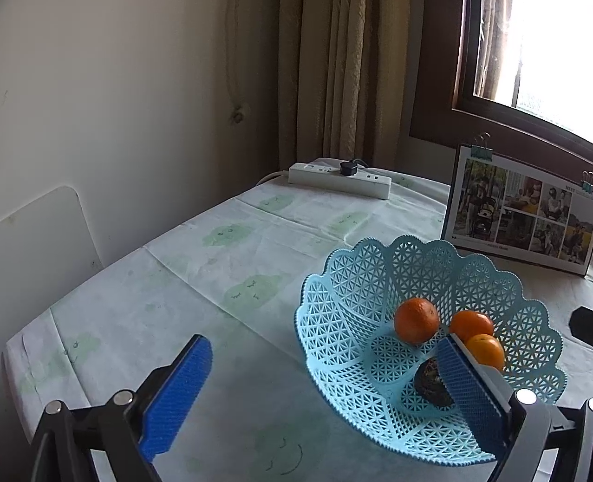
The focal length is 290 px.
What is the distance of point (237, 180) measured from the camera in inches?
32.67

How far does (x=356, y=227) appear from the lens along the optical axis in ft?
1.27

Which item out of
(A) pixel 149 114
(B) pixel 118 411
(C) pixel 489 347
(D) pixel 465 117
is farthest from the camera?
(D) pixel 465 117

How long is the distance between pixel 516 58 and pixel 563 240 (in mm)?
774

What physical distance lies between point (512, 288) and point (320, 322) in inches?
7.31

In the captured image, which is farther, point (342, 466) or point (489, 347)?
point (489, 347)

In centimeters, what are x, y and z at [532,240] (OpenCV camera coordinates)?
(34.6, -0.6, 31.5)

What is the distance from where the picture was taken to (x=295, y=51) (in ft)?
2.26

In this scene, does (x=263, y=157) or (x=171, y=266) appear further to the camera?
(x=263, y=157)

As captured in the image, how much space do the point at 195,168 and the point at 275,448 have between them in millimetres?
690

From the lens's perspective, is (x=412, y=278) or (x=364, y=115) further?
(x=364, y=115)

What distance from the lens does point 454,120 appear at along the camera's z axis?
68.0 centimetres

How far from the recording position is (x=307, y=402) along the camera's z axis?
18.0cm

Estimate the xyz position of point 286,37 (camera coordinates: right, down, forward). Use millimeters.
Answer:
(-42, -580, 665)

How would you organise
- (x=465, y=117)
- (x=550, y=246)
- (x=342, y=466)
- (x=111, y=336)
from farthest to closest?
(x=465, y=117) → (x=550, y=246) → (x=111, y=336) → (x=342, y=466)

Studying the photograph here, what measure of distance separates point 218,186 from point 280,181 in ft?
1.04

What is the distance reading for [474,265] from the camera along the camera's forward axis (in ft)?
0.80

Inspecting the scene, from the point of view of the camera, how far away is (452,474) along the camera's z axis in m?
0.12

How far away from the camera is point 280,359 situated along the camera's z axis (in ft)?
0.70

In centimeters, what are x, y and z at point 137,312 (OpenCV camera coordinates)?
(-16.1, 6.8, 24.7)

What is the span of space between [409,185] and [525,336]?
0.39m

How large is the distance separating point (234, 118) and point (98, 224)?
45.5 cm

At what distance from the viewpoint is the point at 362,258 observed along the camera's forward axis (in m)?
0.25
